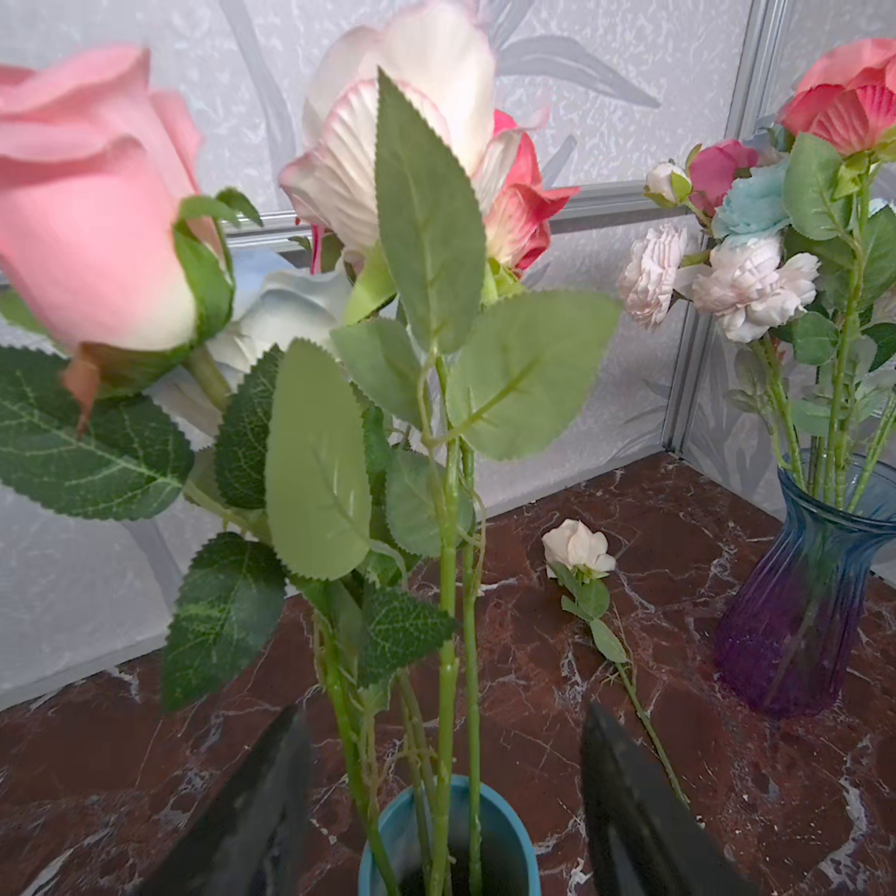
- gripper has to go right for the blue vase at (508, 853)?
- yep
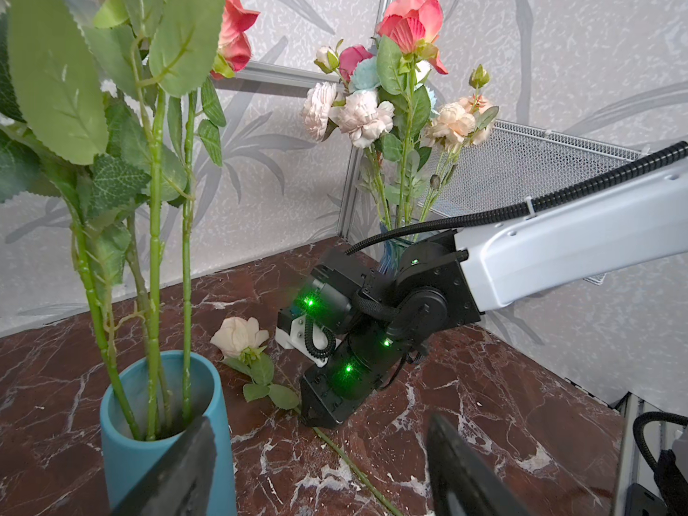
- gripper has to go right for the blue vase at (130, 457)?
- nope
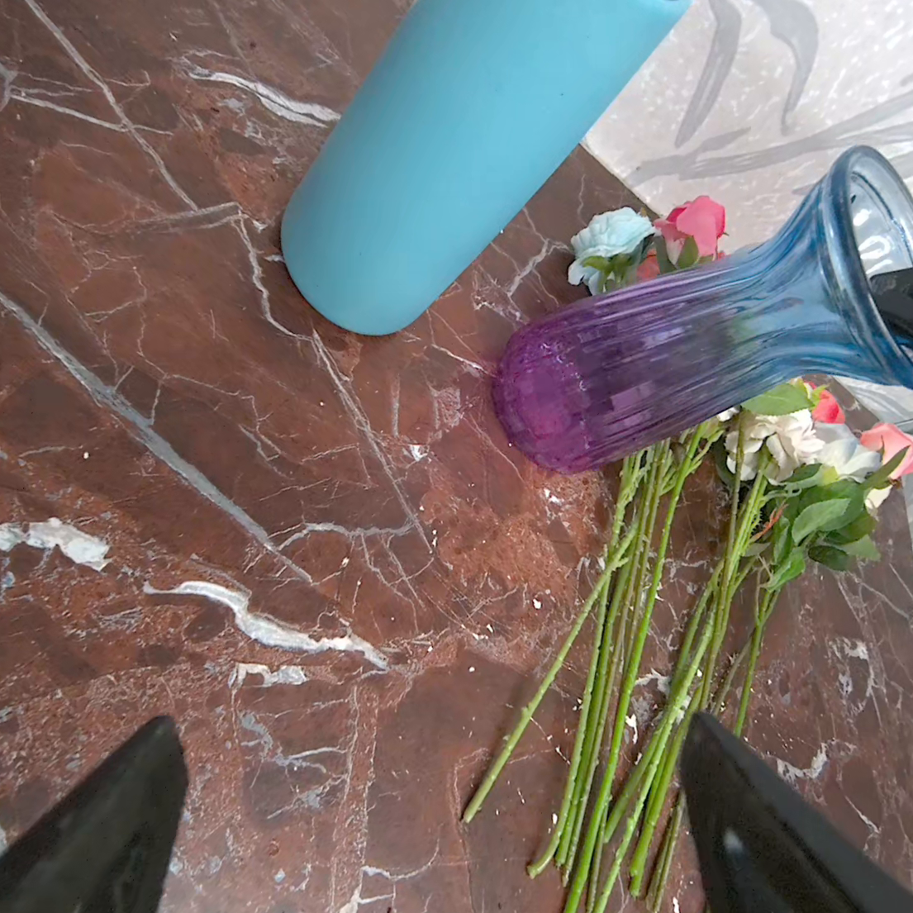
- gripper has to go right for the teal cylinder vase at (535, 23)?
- yep
